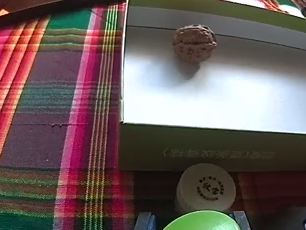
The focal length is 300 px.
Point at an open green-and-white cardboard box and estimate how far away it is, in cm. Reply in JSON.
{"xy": [264, 149], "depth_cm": 15.0}
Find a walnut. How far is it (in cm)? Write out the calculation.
Pixel: (194, 43)
Endpoints: (174, 49), (216, 40)
Apparent span = √((216 − 174)² + (49 − 40)²) = 43 px
Actual span ≈ 3.1 cm
Distance = focal length × actual span / apparent span = 300 × 3.1 / 43 = 21.6 cm
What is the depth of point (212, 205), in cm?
12.9
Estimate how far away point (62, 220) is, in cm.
12.8
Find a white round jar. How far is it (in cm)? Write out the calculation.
Pixel: (206, 189)
Endpoints: (176, 189), (235, 186)
Apparent span = √((235 − 176)² + (189 − 186)²) = 59 px
Actual span ≈ 2.8 cm
Distance = focal length × actual span / apparent span = 300 × 2.8 / 59 = 14.2 cm
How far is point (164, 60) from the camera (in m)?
0.213
